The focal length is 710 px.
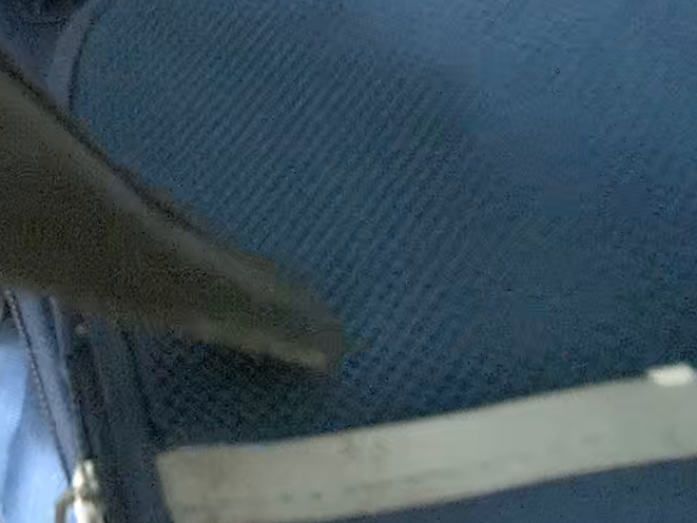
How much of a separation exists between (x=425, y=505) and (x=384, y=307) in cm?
2.5

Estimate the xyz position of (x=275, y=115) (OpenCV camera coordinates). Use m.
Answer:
(-0.012, -0.022, 0.117)

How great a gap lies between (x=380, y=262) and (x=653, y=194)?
0.117ft

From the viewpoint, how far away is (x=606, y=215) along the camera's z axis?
0.379 ft

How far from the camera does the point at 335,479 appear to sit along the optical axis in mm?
105

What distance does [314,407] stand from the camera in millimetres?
107

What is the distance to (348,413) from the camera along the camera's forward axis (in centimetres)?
10.8

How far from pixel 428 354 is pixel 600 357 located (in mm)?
21

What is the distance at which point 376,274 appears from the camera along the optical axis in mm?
111

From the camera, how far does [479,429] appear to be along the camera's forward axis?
0.359ft

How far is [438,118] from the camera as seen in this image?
0.117 metres

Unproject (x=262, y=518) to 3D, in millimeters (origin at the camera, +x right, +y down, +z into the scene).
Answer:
(-12, 33, 102)

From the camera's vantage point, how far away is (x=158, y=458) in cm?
10.1

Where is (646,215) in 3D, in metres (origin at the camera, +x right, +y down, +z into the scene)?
(0.036, -0.006, 0.116)

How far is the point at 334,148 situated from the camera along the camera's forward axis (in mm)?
115

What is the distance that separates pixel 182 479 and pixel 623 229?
0.068 meters
